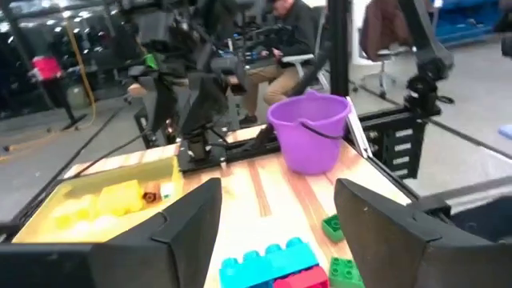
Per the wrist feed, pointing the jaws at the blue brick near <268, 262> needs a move down.
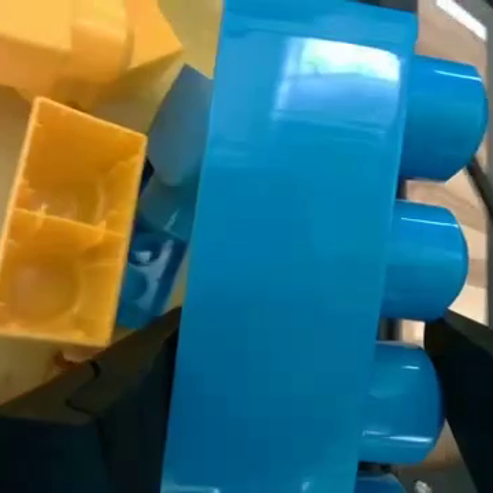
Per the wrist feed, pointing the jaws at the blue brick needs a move up.
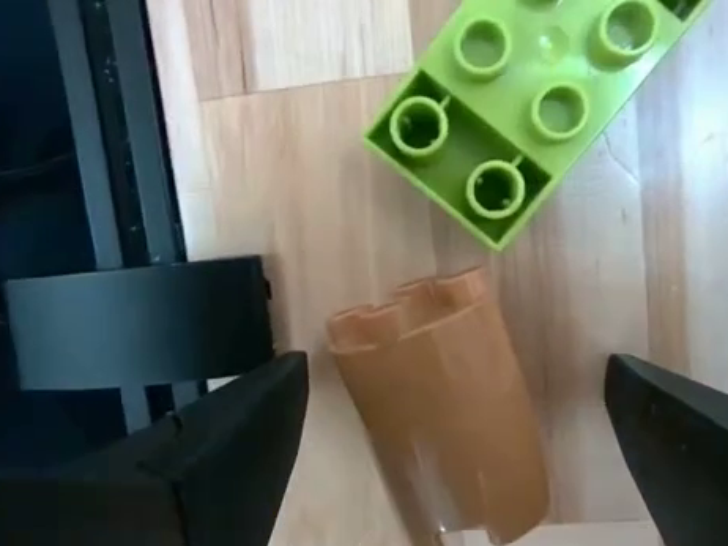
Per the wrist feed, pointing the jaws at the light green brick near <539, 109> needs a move up.
